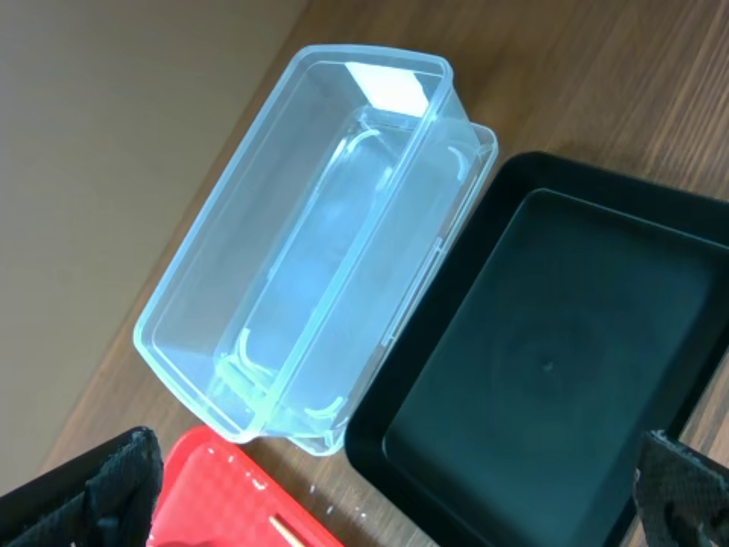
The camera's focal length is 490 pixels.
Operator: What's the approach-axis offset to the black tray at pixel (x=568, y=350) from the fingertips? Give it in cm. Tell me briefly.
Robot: The black tray at pixel (x=568, y=350) is 22.0 centimetres ahead.
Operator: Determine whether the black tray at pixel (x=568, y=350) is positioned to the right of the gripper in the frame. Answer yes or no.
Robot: Yes
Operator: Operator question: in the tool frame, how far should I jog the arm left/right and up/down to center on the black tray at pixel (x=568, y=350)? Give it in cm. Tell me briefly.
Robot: Move 11.9 centimetres to the right and 12.1 centimetres down.
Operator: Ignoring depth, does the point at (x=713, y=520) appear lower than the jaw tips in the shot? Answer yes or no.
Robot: Yes.
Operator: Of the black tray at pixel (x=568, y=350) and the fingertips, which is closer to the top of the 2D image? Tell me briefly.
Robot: The black tray at pixel (x=568, y=350) is closer to the top edge than the fingertips.
